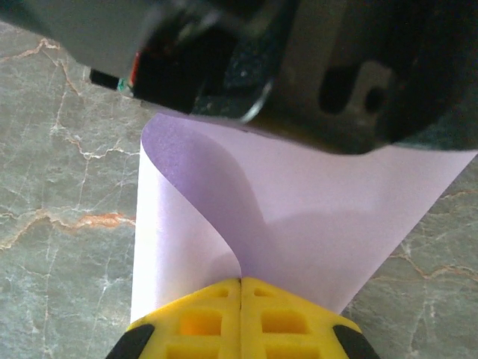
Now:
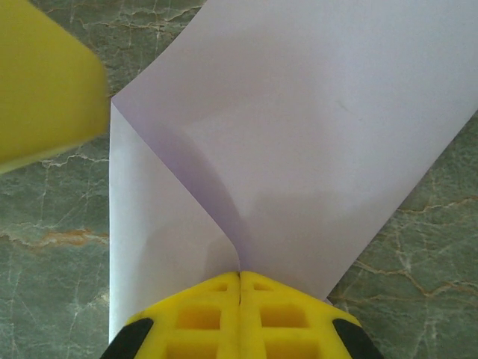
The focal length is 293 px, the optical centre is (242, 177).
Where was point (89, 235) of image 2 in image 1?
[121, 218]
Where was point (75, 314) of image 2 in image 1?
[103, 288]
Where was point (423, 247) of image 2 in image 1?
[421, 234]
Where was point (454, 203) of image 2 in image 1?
[449, 195]
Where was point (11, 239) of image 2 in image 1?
[51, 220]
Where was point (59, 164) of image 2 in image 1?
[98, 156]
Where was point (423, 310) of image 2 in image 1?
[422, 290]
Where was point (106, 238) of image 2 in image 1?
[136, 221]
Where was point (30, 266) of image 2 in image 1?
[67, 245]
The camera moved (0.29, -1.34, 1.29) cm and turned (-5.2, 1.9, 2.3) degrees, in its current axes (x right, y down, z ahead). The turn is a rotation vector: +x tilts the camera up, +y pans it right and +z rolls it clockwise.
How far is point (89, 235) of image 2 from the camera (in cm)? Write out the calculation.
Same point in image 1: (121, 218)
Lens distortion: small
Without the rotation = (121, 218) rotated by (5.2, -1.9, -2.3) degrees = (112, 197)
Parallax in y = 197 - 235 = -38 px
Pixels from centre = 197 - 177 = 20 px
Depth = (focal length * move down - pixels from centre * move ahead) / parallax = (293 * (-1.34) - 20 * 1.29) / (-38) = (-392.62 - 25.8) / (-38) = -418.42 / (-38) = 11.0 cm
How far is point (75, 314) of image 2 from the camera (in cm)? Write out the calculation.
Same point in image 1: (103, 288)
Lens distortion: small
Without the rotation = (103, 288) rotated by (5.2, -1.9, -2.3) degrees = (99, 266)
Parallax in y = 266 - 314 = -48 px
Pixels from centre = 266 - 177 = 89 px
Depth = (focal length * move down - pixels from centre * move ahead) / parallax = (293 * (-1.34) - 89 * 1.29) / (-48) = (-392.62 - 114.81) / (-48) = -507.43 / (-48) = 10.6 cm
